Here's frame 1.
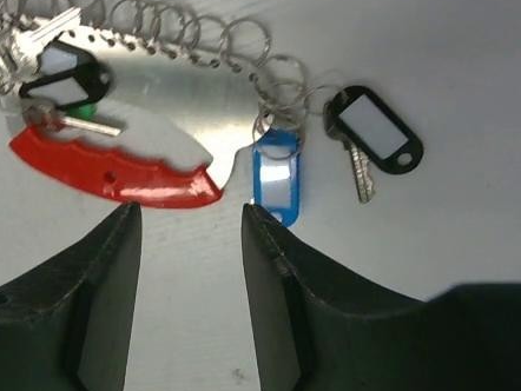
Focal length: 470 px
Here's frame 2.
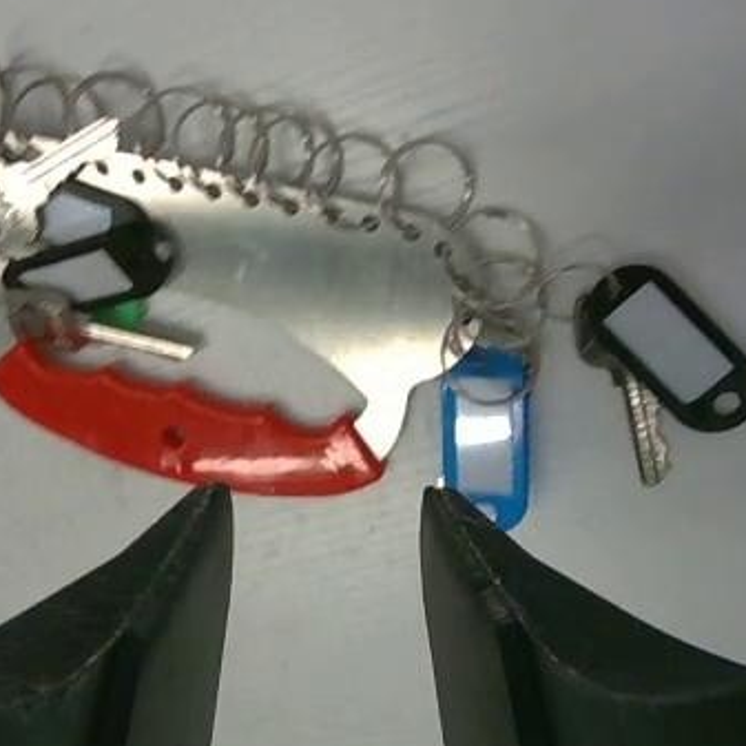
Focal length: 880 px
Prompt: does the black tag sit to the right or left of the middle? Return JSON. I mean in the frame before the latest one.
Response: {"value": "right"}

